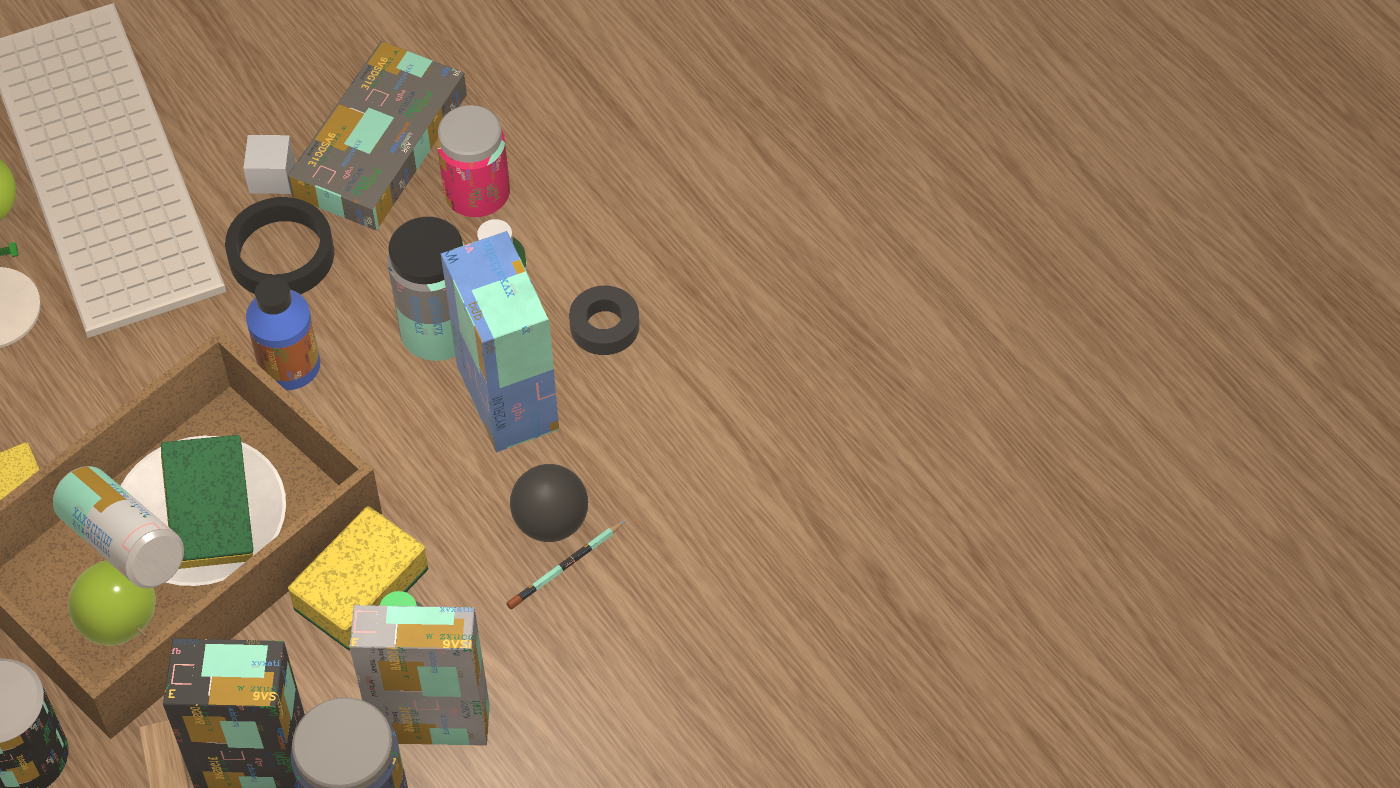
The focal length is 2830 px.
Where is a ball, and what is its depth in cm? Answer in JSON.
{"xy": [549, 503], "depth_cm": 237.7}
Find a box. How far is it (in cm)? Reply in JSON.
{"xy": [423, 671], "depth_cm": 221.4}
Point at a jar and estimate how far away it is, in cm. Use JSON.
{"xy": [473, 161], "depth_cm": 253.7}
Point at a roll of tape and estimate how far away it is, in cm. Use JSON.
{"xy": [273, 214], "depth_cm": 260.0}
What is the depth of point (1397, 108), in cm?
267.3
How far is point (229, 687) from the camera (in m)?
2.179
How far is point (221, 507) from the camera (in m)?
2.363
